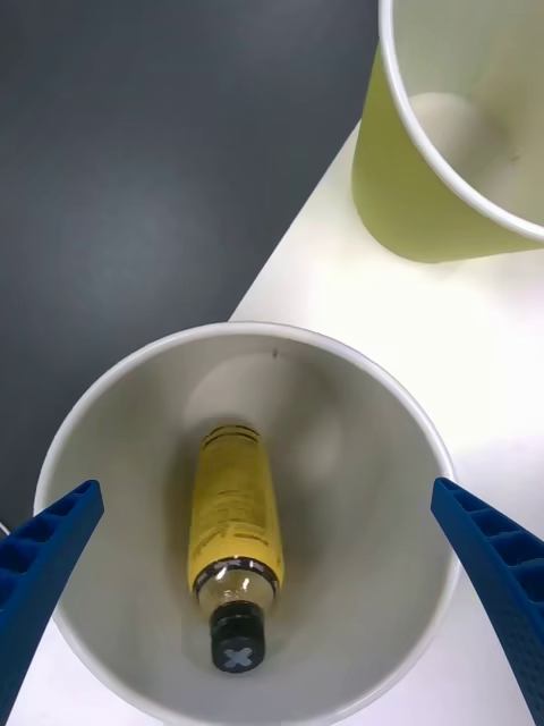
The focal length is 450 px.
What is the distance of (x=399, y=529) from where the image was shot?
0.882ft

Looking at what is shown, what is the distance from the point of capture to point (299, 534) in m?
0.39

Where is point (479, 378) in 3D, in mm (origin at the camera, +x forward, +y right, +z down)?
(438, 207, 13)

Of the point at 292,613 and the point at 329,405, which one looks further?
the point at 329,405

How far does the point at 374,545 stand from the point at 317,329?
0.21 metres

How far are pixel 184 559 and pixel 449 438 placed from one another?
27.7cm

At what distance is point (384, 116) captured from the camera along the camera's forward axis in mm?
229

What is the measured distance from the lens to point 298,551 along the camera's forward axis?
1.203ft

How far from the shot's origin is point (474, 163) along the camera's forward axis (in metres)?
0.40

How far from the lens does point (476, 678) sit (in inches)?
18.12

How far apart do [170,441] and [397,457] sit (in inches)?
8.46

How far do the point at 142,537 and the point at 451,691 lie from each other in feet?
1.27

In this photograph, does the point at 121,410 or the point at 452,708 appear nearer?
the point at 121,410

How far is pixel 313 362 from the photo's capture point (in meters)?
0.42

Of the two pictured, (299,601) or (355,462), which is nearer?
(299,601)

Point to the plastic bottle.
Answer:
(234, 524)

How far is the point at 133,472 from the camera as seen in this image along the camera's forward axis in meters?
0.32

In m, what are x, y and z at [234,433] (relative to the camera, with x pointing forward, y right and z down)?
(0.403, -0.033, 0.062)
